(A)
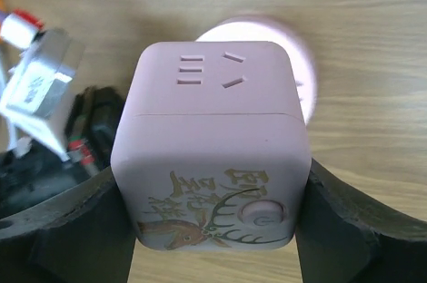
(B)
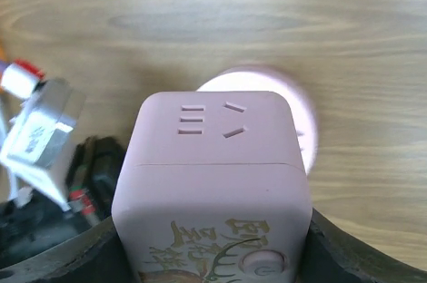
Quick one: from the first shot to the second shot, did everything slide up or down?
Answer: down
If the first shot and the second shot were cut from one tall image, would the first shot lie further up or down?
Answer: down
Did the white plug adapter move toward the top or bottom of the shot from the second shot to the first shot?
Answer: top
